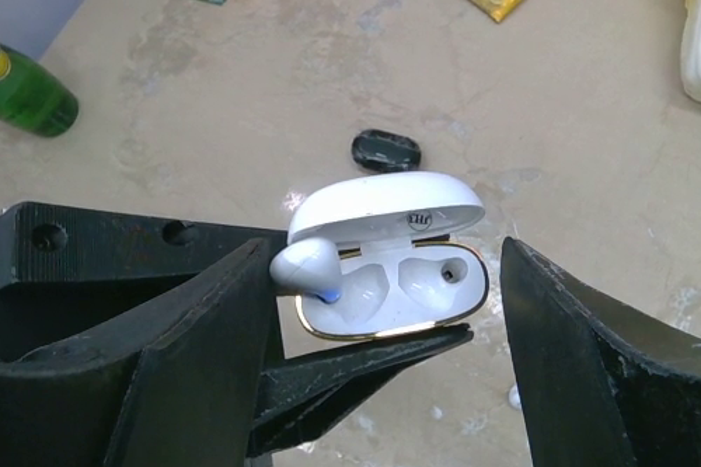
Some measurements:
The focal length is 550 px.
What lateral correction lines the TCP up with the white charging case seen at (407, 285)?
right: 0.5 cm

